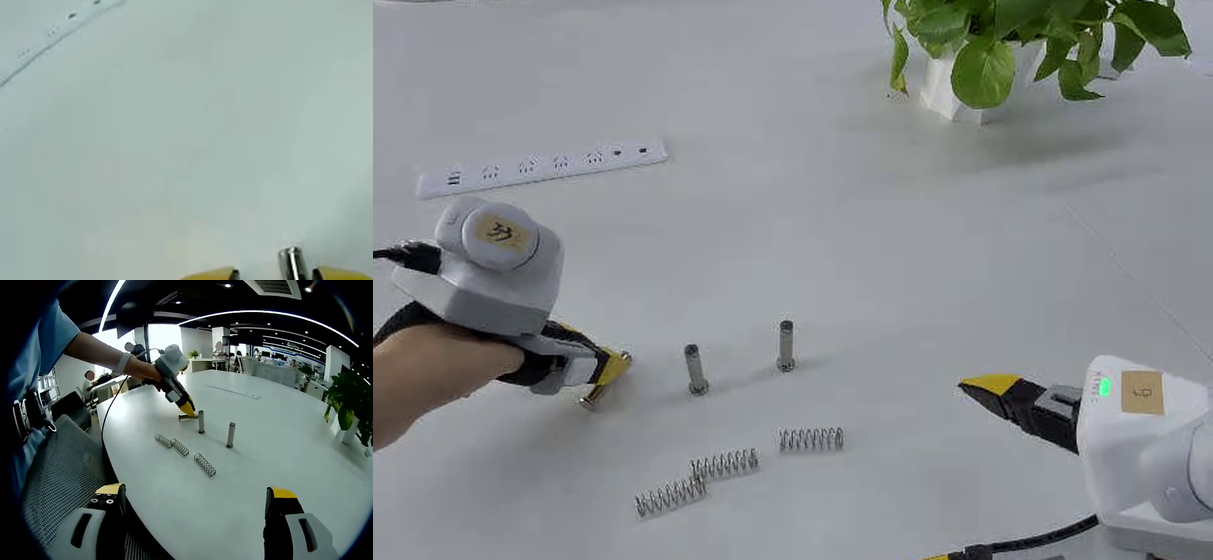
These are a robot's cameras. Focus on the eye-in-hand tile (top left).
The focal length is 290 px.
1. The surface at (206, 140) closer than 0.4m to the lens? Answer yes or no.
yes
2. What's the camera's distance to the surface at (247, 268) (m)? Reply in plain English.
The camera is separated from the surface at (247, 268) by 0.137m.
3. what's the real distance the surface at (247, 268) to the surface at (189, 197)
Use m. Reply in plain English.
The straight-line distance between the surface at (247, 268) and the surface at (189, 197) is 0.052m.
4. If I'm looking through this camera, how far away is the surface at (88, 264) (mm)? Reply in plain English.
The surface at (88, 264) lies at roughly 156mm from the camera.
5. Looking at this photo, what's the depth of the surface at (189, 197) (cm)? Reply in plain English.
The depth of the surface at (189, 197) is 16.6cm.
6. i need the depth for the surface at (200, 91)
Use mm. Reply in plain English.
The distance between the lens and the surface at (200, 91) is 210mm.
